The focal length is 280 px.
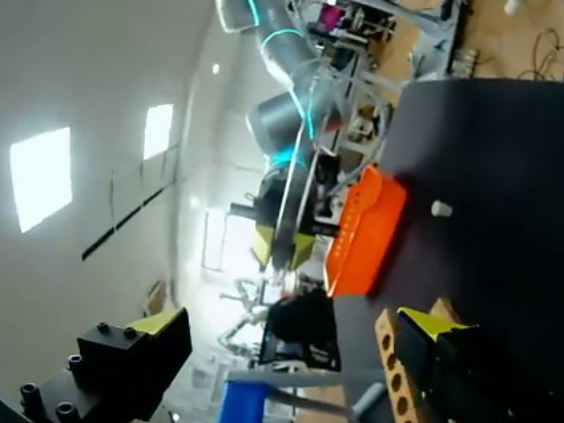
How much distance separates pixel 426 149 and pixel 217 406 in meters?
4.882

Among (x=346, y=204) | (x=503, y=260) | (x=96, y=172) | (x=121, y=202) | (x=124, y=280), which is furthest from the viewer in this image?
(x=124, y=280)

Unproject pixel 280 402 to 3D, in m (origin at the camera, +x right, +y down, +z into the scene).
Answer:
(-0.006, 0.340, 0.421)

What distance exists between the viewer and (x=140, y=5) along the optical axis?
1807 mm

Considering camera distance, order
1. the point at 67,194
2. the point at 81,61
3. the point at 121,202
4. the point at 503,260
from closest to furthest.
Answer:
the point at 503,260 < the point at 81,61 < the point at 67,194 < the point at 121,202

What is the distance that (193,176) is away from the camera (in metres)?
4.575

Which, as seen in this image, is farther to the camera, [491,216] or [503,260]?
[491,216]

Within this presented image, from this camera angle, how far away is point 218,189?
18.746 ft

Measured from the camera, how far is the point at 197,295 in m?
5.961

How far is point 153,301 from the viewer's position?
3.892m

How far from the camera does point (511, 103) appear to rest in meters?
0.250

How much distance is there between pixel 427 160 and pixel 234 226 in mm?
5536

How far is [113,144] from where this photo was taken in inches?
89.50

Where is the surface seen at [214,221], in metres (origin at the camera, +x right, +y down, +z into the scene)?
(-1.421, 0.213, 5.880)

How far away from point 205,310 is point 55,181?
15.681ft

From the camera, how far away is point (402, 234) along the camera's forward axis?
1.695 feet

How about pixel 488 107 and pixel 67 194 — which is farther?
pixel 67 194

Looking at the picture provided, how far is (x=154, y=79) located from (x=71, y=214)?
169.8 cm

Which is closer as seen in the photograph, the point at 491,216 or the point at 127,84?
the point at 491,216

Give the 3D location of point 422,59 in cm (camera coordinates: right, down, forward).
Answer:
(117.5, -128.9, 192.2)

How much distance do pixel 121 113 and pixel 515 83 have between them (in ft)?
9.248

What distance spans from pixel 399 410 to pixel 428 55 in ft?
7.970

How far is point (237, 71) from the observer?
15.804ft
